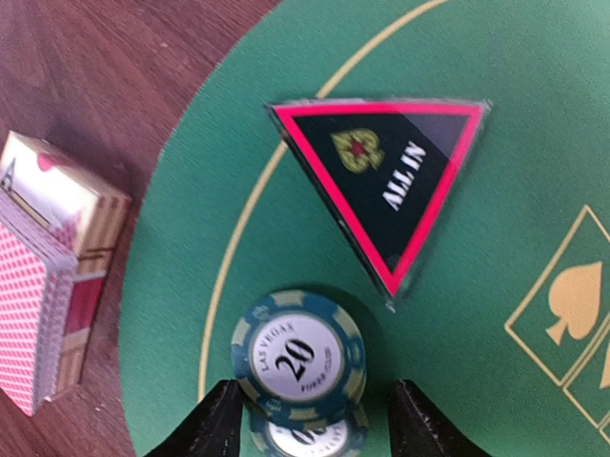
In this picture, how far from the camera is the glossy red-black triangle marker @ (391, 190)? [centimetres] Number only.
8.4
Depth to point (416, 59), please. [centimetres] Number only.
9.3
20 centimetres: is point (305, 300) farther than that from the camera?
nope
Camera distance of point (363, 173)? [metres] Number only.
0.085
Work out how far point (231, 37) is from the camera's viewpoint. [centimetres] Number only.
10.1
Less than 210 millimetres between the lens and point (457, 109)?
yep
